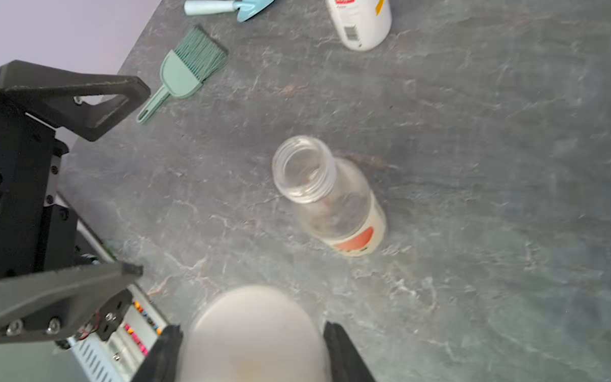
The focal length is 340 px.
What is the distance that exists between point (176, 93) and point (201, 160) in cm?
13.7

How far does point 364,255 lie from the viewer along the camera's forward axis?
380 mm

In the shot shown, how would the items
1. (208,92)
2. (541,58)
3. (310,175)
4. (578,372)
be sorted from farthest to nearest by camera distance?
1. (208,92)
2. (541,58)
3. (578,372)
4. (310,175)

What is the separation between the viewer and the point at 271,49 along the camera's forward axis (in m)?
0.51

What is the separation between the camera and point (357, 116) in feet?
1.43

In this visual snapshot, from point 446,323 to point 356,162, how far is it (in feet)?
0.56

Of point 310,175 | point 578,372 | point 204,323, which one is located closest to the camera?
point 204,323

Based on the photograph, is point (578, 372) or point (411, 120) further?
point (411, 120)

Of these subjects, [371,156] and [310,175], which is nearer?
[310,175]

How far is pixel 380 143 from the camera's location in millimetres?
417

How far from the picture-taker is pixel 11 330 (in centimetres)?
13.5

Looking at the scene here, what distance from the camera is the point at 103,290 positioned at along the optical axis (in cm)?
14.0

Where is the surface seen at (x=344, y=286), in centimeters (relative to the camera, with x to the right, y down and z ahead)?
(3.7, 9.2, 38.7)

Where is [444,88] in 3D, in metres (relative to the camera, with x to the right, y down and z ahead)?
(0.153, -0.112, 0.411)

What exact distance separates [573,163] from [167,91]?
54.1 cm

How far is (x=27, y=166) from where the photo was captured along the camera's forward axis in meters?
0.17

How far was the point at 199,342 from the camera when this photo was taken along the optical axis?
0.283 feet

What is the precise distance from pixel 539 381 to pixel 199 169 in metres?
0.42

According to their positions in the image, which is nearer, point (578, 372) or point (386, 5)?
point (578, 372)

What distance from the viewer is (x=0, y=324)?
0.13 metres

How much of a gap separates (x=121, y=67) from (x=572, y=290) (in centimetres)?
73.8

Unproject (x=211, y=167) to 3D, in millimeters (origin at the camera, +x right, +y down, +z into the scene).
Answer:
(-141, -34, 489)

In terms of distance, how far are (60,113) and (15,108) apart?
23mm
